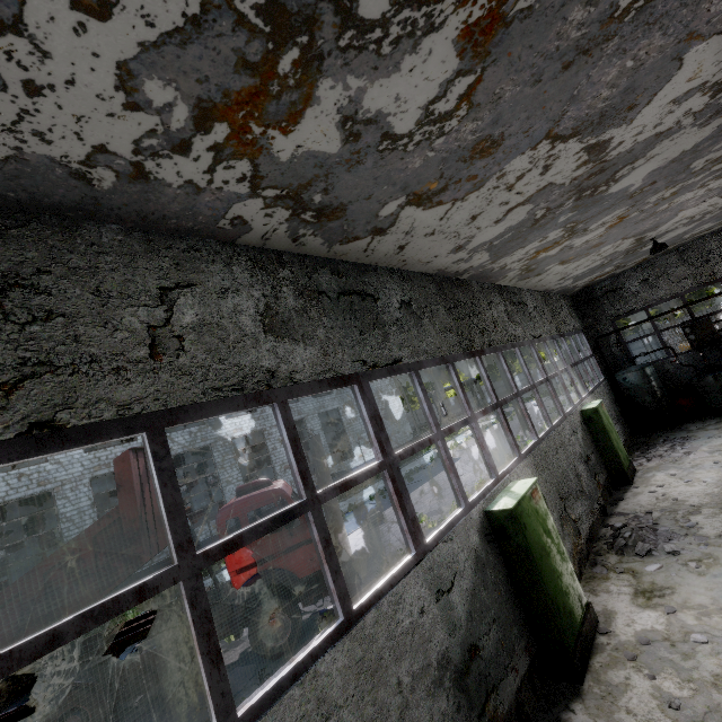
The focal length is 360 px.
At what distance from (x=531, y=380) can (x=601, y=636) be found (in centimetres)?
558

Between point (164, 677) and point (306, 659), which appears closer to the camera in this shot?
point (306, 659)

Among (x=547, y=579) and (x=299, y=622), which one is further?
(x=299, y=622)

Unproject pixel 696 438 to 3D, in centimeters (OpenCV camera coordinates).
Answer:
(1190, 274, 1280)

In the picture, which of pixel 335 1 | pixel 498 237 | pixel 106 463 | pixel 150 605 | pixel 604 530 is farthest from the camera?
pixel 106 463

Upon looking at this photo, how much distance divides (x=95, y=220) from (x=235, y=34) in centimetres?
203

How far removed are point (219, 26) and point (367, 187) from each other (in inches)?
85.3

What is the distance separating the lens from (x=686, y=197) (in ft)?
28.9

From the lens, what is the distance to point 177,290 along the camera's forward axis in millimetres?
3539

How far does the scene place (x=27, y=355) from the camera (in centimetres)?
256

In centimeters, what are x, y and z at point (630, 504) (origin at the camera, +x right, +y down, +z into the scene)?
(726, 388, 973)

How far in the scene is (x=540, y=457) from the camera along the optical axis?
8172 mm

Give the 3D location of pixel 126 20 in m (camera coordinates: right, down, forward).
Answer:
(-1.28, -1.87, 1.98)

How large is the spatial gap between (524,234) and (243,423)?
26.4m

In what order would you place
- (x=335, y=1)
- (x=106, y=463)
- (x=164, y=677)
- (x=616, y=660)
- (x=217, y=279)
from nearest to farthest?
(x=335, y=1) → (x=217, y=279) → (x=616, y=660) → (x=164, y=677) → (x=106, y=463)

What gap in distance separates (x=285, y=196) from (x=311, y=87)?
120cm

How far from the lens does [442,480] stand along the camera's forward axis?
2078 centimetres

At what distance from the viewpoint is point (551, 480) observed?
26.6 feet

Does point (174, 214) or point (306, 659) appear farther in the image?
point (174, 214)

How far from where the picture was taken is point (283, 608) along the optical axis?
345 inches

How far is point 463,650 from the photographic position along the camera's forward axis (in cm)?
441

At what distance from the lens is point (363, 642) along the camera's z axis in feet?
11.6

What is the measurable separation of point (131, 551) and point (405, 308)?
8306 millimetres
